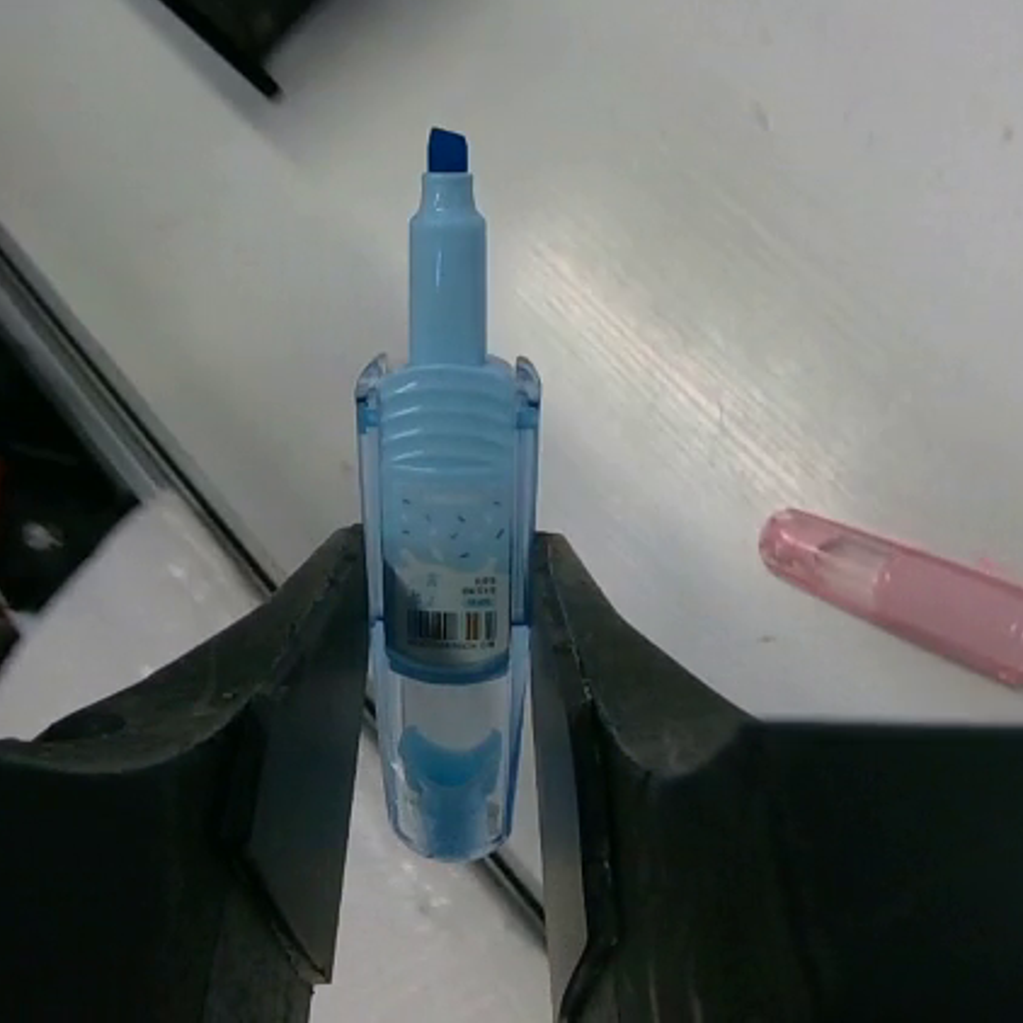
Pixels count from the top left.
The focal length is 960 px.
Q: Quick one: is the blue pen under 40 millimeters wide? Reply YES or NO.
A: YES.
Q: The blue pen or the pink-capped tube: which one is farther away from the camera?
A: I think the pink-capped tube.
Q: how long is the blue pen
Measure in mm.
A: I'd put the blue pen at 116 millimeters.
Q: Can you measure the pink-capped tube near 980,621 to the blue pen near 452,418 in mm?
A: It comes to 207 millimeters.
